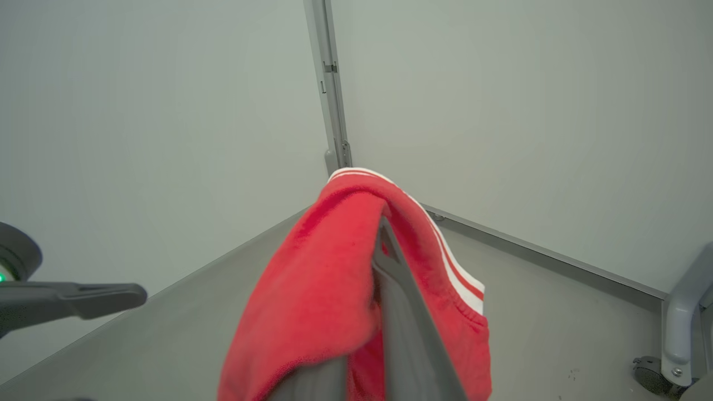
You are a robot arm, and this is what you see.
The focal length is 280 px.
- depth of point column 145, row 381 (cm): 55.0
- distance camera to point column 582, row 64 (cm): 48.8
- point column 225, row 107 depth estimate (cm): 67.0
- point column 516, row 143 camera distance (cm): 63.1
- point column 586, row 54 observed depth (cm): 47.8
